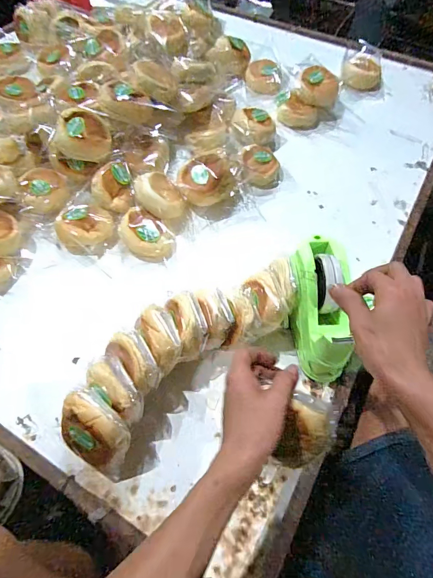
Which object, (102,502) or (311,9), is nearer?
(102,502)

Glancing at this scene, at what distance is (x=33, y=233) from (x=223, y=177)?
359 mm

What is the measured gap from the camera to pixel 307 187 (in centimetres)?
72.0

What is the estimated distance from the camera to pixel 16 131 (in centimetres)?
69.2

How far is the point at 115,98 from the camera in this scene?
0.652 m

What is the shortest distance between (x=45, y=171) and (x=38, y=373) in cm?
38.1

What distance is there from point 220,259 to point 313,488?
0.385m

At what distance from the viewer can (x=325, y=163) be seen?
30.02 inches

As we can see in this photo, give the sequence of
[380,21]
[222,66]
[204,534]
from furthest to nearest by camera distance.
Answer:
[380,21] > [222,66] > [204,534]

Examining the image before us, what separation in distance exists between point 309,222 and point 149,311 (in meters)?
0.376

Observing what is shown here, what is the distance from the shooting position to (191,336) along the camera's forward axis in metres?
0.477

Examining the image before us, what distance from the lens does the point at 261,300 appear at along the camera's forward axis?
1.660ft

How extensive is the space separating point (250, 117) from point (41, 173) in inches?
17.59

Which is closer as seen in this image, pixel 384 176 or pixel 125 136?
pixel 125 136

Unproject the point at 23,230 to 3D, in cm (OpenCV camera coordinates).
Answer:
(-33.6, -10.2, 60.6)

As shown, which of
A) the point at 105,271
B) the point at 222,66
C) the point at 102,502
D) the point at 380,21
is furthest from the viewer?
the point at 380,21

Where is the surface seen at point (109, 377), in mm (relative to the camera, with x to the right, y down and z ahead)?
(-134, 111, 435)

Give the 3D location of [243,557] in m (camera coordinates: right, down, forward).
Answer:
(0.032, 0.325, 0.422)

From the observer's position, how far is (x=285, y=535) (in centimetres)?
43.1

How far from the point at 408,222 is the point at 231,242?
13.37 inches

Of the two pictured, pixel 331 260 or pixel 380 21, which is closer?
pixel 331 260

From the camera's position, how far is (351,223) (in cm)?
67.9

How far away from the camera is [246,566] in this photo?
41.8 cm
